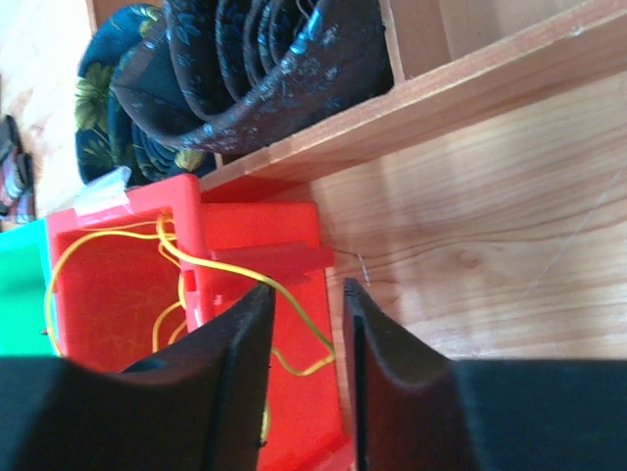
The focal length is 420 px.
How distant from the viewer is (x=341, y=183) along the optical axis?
19.2 centimetres

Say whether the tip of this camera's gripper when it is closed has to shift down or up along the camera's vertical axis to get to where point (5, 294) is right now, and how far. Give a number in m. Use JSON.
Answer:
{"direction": "down", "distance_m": 0.021}

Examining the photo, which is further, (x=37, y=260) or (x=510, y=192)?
(x=37, y=260)

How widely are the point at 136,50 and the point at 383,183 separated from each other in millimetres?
109

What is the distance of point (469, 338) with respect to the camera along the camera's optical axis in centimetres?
16.0

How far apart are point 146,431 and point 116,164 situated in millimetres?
195

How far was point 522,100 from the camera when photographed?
0.439 feet

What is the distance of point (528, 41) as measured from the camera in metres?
0.10

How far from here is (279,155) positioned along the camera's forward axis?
148 mm

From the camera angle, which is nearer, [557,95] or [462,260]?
[557,95]

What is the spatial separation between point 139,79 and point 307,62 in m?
0.08

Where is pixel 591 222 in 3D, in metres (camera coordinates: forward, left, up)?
(0.131, -0.089, 0.004)

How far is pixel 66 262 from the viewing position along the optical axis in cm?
20.6

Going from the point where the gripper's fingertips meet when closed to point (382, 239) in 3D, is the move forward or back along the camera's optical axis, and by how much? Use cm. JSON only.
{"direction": "forward", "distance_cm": 3.2}

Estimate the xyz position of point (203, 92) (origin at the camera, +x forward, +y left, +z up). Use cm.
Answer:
(15.9, 4.1, 5.4)

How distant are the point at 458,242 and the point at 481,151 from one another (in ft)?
0.11

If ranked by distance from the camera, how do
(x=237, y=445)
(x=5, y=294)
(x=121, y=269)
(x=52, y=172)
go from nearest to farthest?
(x=237, y=445) < (x=121, y=269) < (x=5, y=294) < (x=52, y=172)

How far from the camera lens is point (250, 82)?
0.557 feet

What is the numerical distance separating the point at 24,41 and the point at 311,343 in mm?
445

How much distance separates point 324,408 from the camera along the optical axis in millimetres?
191

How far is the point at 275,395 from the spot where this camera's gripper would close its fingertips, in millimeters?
51

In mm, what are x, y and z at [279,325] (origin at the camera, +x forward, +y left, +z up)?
(172, 14, -36)

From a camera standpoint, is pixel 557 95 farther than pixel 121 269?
No

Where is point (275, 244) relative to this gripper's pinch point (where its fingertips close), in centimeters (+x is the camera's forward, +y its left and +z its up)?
(2.2, 1.4, 1.5)

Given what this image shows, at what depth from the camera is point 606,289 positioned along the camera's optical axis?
0.13m

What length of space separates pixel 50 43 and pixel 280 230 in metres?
0.35

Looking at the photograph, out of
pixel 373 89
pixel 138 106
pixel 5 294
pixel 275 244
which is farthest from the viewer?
pixel 5 294
